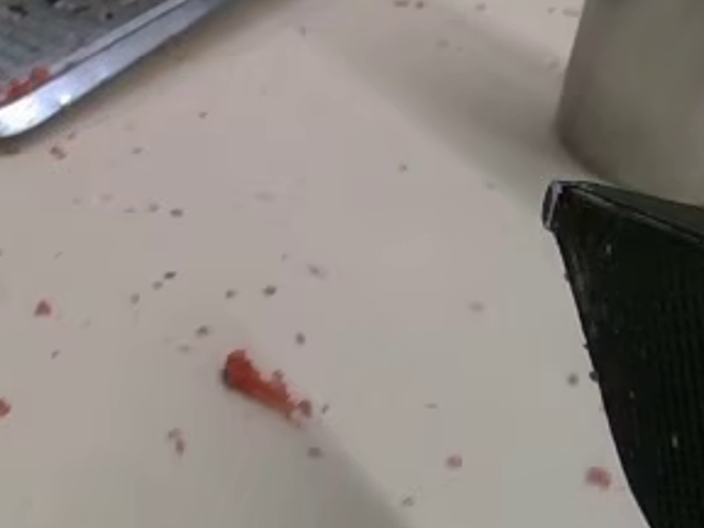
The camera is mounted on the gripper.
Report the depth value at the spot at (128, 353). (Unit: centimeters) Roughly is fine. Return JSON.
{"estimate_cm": 16}
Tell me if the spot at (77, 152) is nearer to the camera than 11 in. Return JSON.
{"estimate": true}
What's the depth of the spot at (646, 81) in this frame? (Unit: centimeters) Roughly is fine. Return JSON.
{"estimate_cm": 21}
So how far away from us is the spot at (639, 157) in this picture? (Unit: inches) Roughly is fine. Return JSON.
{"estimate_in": 9}
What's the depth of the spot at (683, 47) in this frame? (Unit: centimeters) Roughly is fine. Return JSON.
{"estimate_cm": 20}
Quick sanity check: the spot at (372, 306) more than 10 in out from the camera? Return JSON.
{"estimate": false}
